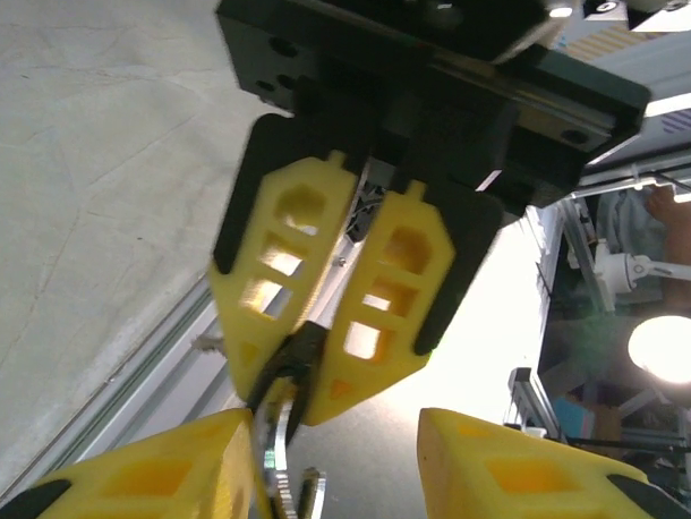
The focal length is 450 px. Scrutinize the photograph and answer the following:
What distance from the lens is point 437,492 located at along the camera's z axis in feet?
0.258

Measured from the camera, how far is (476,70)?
96 millimetres

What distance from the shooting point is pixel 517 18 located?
0.079 meters

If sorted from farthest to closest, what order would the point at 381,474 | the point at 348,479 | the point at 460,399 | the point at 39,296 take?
the point at 460,399 → the point at 381,474 → the point at 348,479 → the point at 39,296

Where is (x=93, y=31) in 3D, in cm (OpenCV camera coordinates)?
(-16.3, -14.8, 28.1)

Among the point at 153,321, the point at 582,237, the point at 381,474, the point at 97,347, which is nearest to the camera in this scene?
the point at 97,347

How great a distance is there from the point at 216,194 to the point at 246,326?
0.254 meters

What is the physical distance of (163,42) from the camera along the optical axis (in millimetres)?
320

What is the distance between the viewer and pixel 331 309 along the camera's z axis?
0.419m

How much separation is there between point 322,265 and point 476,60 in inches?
2.17

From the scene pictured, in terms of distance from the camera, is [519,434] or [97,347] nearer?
[519,434]

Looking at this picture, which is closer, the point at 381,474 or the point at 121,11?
the point at 121,11

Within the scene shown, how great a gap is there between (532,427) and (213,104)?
0.750 meters

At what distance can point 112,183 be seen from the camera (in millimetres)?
279

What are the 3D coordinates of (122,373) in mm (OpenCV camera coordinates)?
(-138, 70, 268)

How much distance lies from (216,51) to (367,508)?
43.3 cm

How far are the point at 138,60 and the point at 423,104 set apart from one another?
28.1cm

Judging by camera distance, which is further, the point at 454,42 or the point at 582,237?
the point at 582,237

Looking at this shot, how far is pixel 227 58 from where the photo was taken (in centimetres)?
36.3

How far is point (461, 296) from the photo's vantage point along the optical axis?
0.325 feet

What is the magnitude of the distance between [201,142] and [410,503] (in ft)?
1.395

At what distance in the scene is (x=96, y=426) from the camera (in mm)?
253

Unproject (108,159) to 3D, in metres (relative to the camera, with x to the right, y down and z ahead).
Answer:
(-0.152, -0.064, 0.278)
